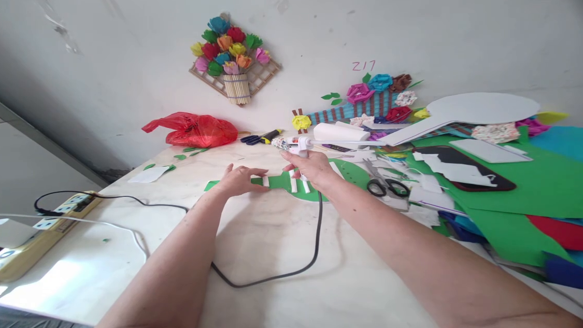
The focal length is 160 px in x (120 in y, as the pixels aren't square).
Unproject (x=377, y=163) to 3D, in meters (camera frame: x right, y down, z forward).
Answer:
(0.205, -0.002, 0.426)

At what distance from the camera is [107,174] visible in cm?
103.6

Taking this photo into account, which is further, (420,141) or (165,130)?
(165,130)

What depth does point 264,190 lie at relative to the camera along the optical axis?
35.7 centimetres

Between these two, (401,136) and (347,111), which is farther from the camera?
(347,111)

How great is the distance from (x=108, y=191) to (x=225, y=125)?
17.17 inches

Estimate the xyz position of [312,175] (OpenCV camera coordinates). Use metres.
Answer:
(0.031, 0.024, 0.261)

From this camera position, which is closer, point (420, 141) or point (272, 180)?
point (272, 180)

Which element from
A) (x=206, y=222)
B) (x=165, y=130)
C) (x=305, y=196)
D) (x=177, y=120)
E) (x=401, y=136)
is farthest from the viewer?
(x=165, y=130)

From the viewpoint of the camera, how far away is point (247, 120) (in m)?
0.669

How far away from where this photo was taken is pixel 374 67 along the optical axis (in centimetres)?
52.1

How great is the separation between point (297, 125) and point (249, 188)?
40.6 cm

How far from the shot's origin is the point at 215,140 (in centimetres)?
56.2

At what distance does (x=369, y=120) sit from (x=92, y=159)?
160.7 cm

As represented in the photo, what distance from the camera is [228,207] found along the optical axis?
0.323m

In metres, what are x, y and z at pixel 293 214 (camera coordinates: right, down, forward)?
(0.002, 0.127, 0.307)

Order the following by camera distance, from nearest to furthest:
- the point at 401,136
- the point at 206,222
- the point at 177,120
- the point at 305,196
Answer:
the point at 206,222, the point at 305,196, the point at 401,136, the point at 177,120

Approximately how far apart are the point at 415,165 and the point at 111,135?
4.090 ft

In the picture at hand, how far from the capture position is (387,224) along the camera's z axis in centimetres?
20.7

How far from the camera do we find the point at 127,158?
84.3 cm

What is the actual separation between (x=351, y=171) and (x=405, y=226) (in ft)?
0.746

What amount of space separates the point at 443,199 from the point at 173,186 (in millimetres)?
572

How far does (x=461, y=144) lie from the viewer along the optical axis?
1.447 ft
